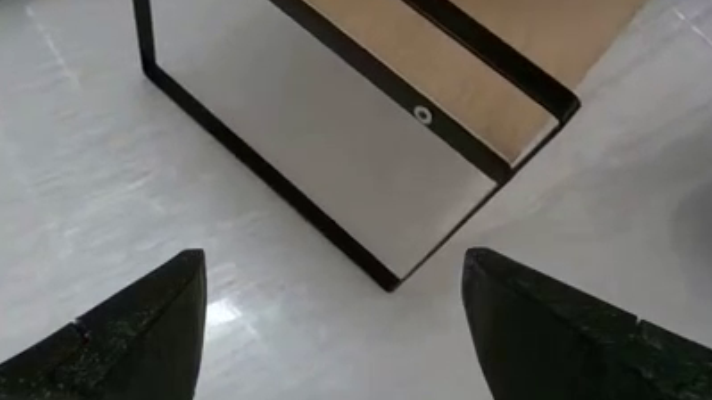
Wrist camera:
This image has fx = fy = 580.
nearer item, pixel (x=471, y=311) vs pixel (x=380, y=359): Pixel (x=471, y=311).
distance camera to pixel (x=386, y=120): 372 mm.
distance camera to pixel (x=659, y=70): 458 mm.
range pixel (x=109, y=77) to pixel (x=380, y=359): 232 mm.
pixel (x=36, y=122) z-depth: 317 mm.
